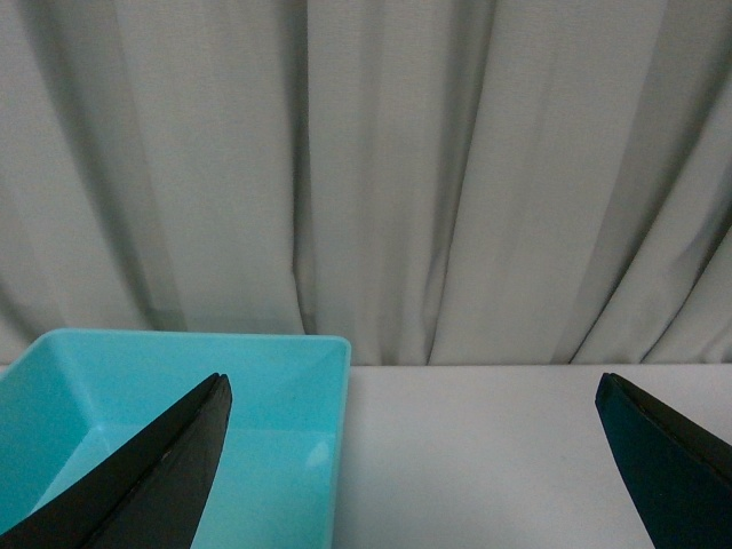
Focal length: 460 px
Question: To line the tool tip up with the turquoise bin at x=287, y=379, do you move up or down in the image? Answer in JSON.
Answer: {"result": "down"}

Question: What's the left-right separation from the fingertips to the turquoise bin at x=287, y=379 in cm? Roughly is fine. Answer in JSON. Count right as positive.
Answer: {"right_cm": -7}

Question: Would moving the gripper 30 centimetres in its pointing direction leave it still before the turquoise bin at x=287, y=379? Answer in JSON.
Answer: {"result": false}

